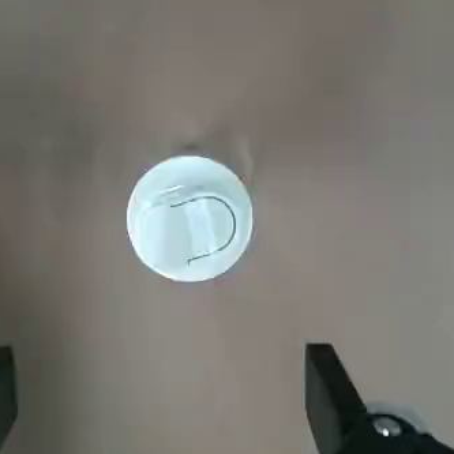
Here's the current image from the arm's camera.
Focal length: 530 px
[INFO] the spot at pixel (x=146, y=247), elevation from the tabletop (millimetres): 250
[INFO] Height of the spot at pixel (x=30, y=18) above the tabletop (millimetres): 0
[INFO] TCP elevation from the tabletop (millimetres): 312
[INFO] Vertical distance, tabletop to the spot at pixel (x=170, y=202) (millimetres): 247
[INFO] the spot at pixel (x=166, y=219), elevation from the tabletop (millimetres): 250
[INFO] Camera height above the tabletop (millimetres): 465
